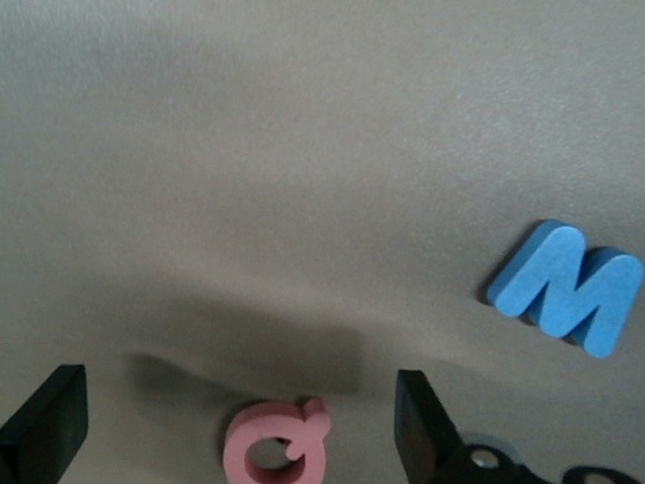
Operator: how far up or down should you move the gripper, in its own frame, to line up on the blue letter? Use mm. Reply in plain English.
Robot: You need 36 millimetres up.
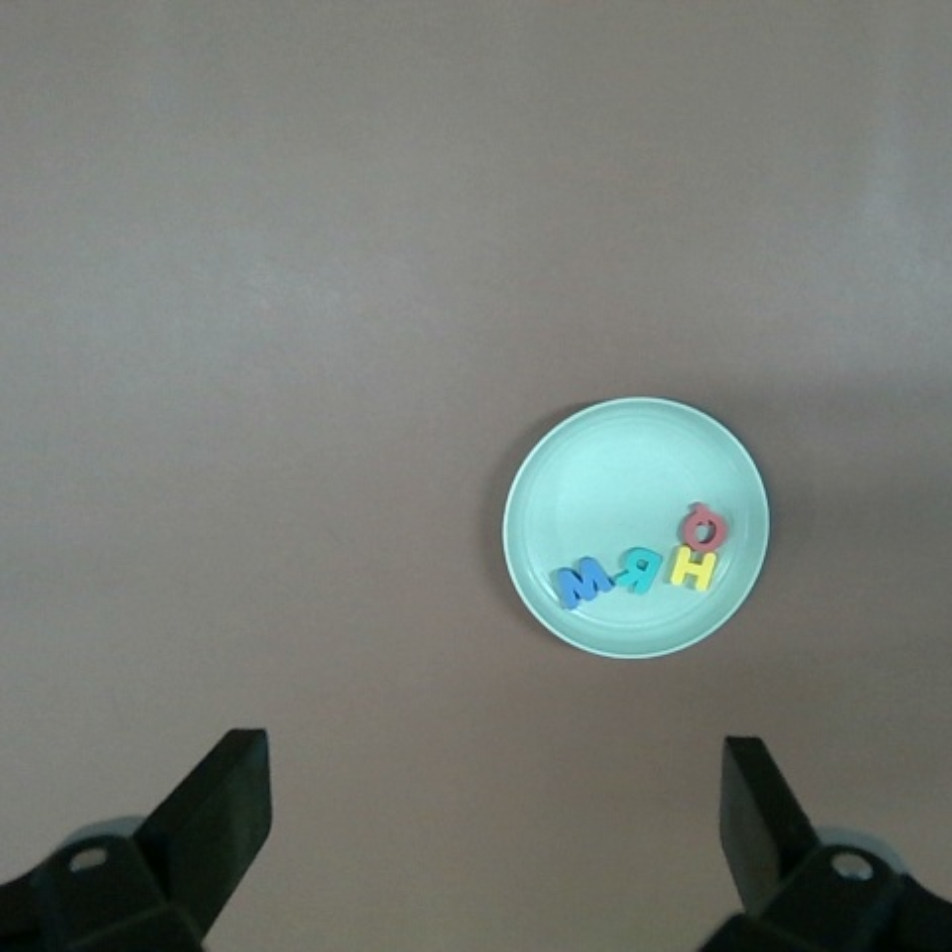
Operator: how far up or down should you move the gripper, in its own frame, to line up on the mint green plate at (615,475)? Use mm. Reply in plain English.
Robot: You need 32 millimetres up.
